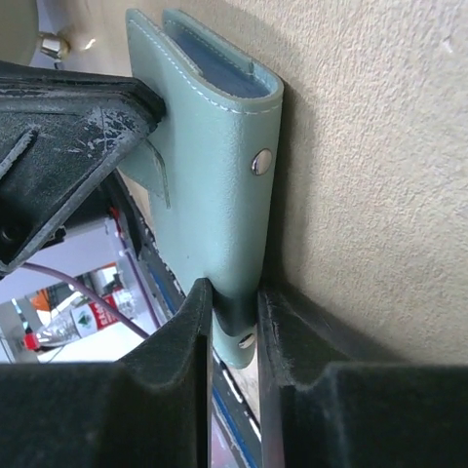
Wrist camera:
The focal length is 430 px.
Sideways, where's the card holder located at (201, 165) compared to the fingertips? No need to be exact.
left: 1 centimetre
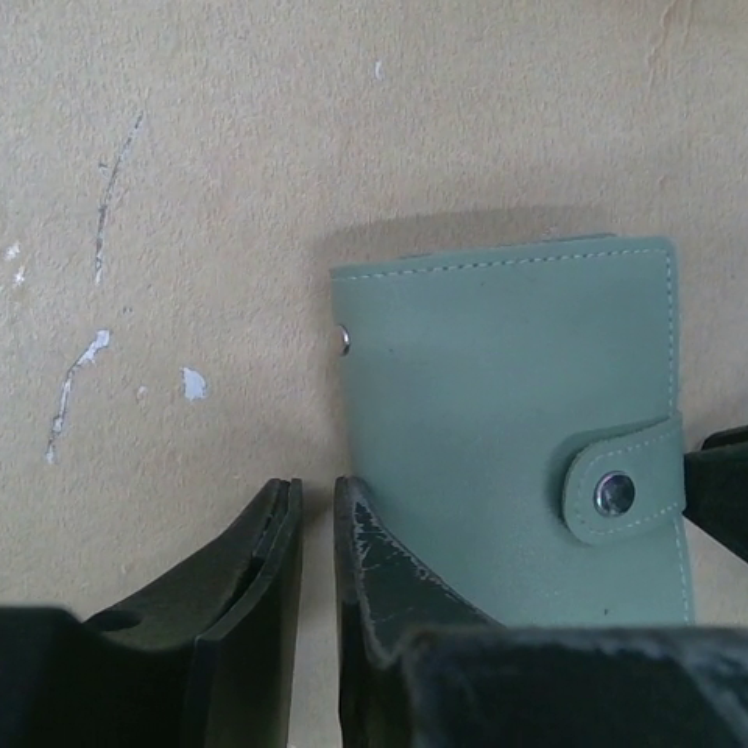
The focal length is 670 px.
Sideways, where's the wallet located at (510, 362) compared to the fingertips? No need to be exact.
right: 4 centimetres
